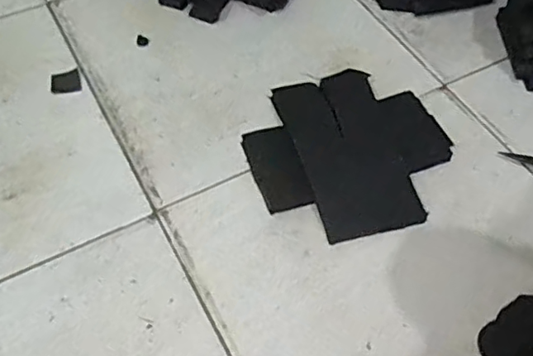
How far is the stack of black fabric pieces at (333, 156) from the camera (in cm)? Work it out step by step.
Endpoints: (242, 148), (452, 148)
Real size ~ 24.3 cm
Size in the image = 452 - 242 = 210 px
Focal length ~ 560 px
Depth = focal length * real size / size in the image = 560 * 24.3 / 210 = 64.8 cm
